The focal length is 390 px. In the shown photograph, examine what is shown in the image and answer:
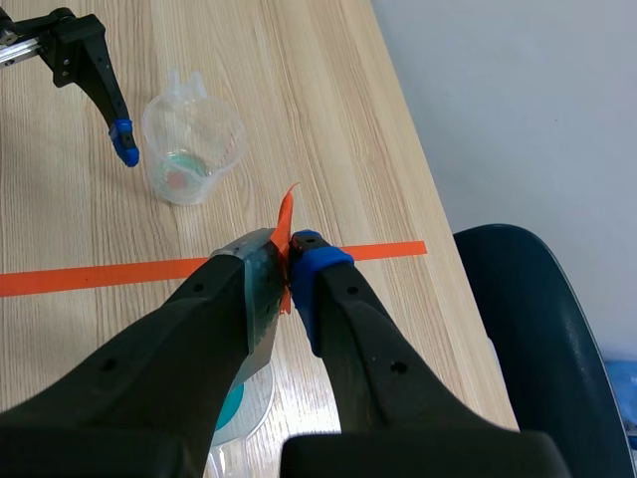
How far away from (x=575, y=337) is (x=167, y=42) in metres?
0.677

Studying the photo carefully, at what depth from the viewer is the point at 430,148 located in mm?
1117

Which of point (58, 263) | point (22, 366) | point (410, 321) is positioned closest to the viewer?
point (22, 366)

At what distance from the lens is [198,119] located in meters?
0.427

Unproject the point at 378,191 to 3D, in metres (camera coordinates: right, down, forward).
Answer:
(0.078, -0.065, 0.561)

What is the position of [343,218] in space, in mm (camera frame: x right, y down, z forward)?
(25, -24, 514)

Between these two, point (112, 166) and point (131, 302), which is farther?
point (112, 166)

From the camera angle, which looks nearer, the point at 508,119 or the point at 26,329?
the point at 26,329

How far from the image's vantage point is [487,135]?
100.7 centimetres

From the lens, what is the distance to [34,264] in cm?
33.7

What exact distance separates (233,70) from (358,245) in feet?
0.949

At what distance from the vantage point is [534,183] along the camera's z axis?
3.473 feet

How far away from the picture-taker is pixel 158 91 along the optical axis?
45.7 centimetres

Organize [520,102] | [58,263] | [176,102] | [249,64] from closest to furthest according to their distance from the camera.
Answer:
1. [58,263]
2. [176,102]
3. [249,64]
4. [520,102]

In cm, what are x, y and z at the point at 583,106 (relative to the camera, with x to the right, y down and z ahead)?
(57.1, -28.8, 84.7)

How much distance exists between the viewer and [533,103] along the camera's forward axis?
89.1 centimetres

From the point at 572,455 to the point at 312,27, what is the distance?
0.737 meters

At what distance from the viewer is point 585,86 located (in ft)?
2.677

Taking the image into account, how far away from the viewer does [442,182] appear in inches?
47.25

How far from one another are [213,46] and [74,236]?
0.314 m

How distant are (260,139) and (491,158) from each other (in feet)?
2.555

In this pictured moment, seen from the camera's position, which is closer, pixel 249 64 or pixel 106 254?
pixel 106 254

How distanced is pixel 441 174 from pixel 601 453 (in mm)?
817
